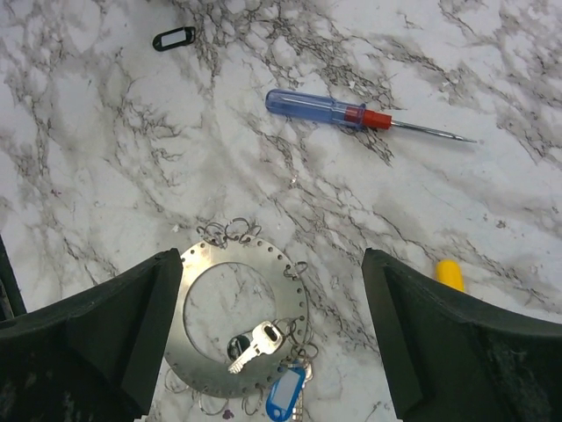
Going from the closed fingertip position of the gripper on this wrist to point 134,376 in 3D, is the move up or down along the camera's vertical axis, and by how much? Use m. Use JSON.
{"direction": "down", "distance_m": 0.030}

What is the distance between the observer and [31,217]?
0.372 meters

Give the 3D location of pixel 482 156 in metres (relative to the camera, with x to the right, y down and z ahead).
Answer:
(0.174, -0.049, 0.298)

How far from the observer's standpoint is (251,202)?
327 millimetres

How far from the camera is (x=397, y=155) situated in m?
0.312

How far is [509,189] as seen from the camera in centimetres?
28.7

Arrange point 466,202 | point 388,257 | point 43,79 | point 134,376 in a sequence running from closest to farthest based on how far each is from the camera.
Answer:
point 134,376, point 388,257, point 466,202, point 43,79

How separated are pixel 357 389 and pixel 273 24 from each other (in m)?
0.368

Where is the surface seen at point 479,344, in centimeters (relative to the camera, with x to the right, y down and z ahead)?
(3.5, 2.3, 6.1)

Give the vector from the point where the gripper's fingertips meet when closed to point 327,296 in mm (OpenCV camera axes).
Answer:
(44, 51, 144)

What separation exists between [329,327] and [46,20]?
0.514m

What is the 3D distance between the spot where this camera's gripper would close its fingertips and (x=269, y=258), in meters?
0.162

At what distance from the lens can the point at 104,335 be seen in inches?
3.45

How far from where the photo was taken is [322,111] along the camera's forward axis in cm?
31.8

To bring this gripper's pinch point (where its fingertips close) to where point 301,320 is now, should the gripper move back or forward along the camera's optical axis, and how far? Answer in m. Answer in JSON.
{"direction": "forward", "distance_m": 0.142}

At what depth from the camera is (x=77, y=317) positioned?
0.077 meters

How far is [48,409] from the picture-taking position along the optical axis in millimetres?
69

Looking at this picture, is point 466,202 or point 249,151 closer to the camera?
point 466,202

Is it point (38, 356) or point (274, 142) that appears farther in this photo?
point (274, 142)

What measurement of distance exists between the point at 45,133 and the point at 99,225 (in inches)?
5.71

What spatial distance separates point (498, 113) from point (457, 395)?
0.310 metres

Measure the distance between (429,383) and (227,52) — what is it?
377mm

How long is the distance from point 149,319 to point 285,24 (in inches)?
13.94

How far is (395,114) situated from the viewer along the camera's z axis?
0.322 meters

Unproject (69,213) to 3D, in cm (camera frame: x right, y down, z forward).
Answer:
(-22.8, 0.0, 36.3)

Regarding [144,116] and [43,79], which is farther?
[43,79]

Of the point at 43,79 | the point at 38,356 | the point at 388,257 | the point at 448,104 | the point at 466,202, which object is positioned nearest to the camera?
the point at 38,356
